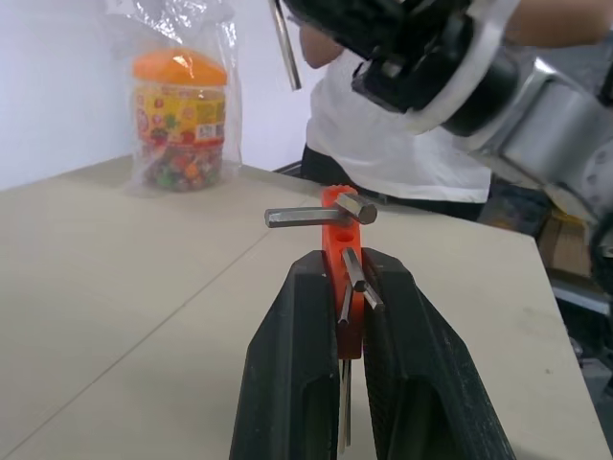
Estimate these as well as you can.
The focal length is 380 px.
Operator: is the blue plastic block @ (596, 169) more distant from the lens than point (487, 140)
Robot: This photo doesn't show any blue plastic block.
Operator: Compute the depth of point (194, 314) in camera coordinates. Use centimeters. Answer in a sentence.
Robot: The depth of point (194, 314) is 37.6 cm.
Operator: Compute the depth of point (48, 421) in camera coordinates. Use centimeters. Answer in a sentence.
Robot: In this image, the depth of point (48, 421) is roughly 25.9 cm.
Operator: What is the depth value of the holder @ (344, 286) (centimeters)? Answer in a sentence.
Robot: The z-distance from the camera to the holder @ (344, 286) is 7.9 cm.
